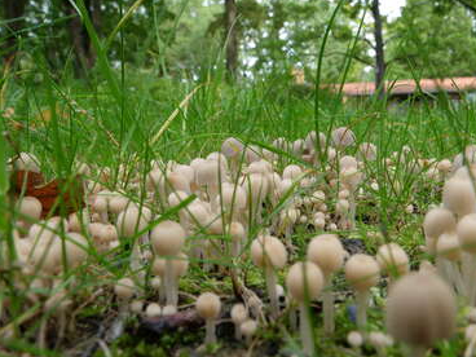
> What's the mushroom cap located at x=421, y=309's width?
I'd put it at 1.3 cm.
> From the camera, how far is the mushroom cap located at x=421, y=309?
Roughly 9.6 cm.
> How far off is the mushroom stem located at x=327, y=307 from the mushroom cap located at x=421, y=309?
Somewhere around 4.3 cm.
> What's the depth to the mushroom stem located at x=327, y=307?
Its depth is about 13.6 cm.
